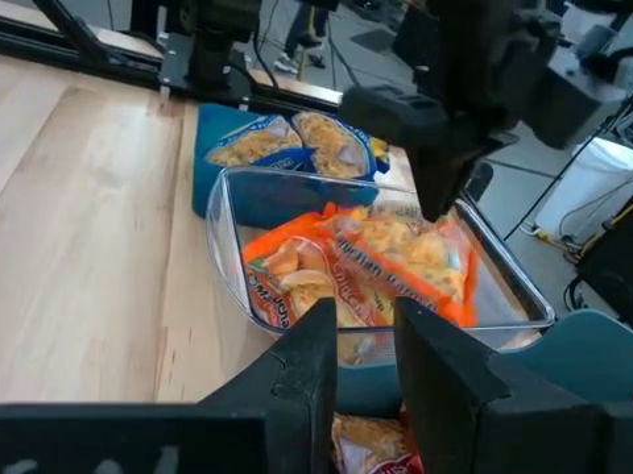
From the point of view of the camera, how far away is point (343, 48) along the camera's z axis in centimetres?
367.0

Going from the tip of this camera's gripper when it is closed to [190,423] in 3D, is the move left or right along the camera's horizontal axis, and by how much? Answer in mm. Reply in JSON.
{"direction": "left", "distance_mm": 24}

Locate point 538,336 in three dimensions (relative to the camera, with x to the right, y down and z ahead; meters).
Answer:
(0.171, 0.077, 0.321)

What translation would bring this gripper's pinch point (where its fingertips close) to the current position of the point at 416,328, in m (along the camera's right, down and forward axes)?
(0.006, -0.001, -0.023)

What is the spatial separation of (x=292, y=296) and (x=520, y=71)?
0.655 ft

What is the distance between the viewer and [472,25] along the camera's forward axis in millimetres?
232

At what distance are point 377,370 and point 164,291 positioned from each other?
0.608ft

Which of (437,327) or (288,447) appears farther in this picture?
(437,327)

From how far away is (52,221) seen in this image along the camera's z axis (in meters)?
0.357

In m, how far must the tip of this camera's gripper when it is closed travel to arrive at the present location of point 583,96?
0.186

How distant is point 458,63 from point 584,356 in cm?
23.1

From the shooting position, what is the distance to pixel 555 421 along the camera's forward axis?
0.043 m

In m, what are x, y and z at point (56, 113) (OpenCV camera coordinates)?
(-0.285, -0.135, 0.475)

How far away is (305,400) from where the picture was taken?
6.1cm

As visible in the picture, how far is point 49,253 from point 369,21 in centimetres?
522.6

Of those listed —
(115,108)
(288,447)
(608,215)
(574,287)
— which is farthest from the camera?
(608,215)

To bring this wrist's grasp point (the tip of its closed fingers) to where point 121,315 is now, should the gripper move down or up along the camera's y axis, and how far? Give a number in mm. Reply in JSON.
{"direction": "down", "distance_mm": 37}

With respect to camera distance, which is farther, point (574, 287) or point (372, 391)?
point (574, 287)

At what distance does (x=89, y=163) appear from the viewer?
1.411ft

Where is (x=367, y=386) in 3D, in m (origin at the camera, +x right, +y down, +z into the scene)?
(0.030, 0.088, 0.249)

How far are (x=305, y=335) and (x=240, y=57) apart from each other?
66.7 centimetres

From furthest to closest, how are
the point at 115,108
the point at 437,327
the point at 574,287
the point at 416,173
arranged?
1. the point at 574,287
2. the point at 115,108
3. the point at 416,173
4. the point at 437,327

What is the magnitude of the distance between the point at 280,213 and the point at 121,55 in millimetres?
363

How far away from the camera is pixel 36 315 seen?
0.949ft

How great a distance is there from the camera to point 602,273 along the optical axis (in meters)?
2.056

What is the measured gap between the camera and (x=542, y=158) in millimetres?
3394
